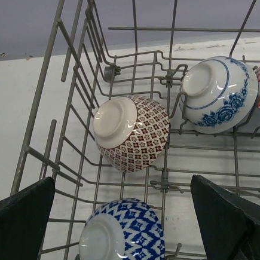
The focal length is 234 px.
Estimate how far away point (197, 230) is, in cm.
33.3
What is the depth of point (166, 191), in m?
0.349
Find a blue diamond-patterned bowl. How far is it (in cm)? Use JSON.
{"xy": [121, 240], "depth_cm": 23.9}
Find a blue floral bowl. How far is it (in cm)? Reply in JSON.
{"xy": [218, 93], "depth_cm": 29.9}
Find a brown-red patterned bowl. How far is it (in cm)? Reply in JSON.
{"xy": [131, 132], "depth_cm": 25.3}
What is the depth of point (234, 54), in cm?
43.9
